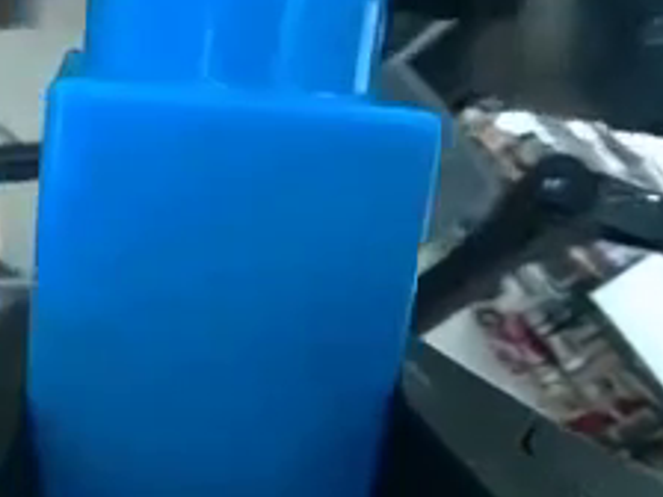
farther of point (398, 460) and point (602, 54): point (602, 54)
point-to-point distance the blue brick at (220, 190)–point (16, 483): 2.9 centimeters
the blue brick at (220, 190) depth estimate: 7.2 centimeters
